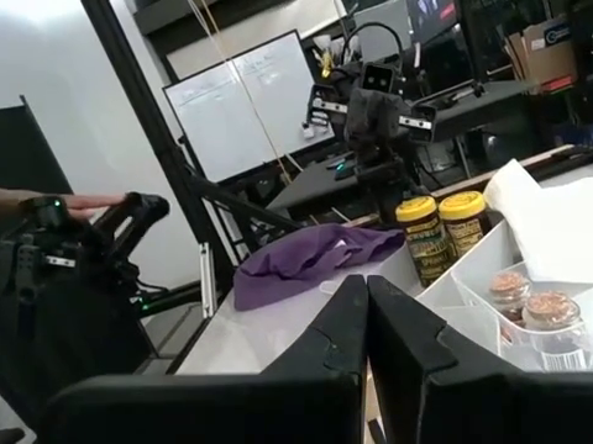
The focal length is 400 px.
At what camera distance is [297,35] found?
10.983ft

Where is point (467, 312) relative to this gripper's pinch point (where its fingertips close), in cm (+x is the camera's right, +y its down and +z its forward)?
(10.7, 4.9, 18.0)

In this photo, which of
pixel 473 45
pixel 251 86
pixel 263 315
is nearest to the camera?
pixel 263 315

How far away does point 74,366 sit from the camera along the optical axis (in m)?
2.202

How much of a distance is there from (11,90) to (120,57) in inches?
87.39

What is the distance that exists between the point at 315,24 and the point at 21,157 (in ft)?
8.073

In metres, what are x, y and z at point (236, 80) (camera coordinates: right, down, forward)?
(-0.506, -1.214, 3.497)

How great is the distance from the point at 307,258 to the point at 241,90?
3090mm

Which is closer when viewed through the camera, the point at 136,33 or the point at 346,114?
the point at 346,114

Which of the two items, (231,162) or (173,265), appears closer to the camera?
(173,265)

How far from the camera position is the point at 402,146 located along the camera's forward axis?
57.6 cm

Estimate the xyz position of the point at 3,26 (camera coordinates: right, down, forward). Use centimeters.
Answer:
(-170.7, -114.5, 248.8)

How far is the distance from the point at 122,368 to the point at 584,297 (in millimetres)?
2625

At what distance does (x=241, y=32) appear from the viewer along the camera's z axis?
3.602m

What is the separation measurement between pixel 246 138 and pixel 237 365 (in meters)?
3.211

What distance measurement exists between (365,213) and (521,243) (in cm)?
64.8

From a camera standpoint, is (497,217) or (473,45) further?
(473,45)

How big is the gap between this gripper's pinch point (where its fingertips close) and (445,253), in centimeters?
39.5

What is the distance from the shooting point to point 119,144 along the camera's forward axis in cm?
300.9

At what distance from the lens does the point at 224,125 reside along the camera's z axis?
3598 millimetres

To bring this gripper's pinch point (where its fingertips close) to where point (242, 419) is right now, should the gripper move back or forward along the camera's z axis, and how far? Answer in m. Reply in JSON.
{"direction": "back", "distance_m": 0.071}

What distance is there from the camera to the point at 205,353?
0.602 meters

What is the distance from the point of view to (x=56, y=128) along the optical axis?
2634mm

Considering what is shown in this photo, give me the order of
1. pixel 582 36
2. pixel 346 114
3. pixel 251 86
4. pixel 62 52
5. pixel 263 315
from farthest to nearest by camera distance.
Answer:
pixel 251 86 > pixel 62 52 > pixel 582 36 > pixel 263 315 > pixel 346 114

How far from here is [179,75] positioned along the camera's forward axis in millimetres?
3759

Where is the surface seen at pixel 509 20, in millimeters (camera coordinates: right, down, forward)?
(1343, -1277, 2410)

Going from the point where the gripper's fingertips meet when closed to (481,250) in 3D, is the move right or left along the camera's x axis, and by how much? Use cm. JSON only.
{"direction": "right", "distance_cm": 16.1}
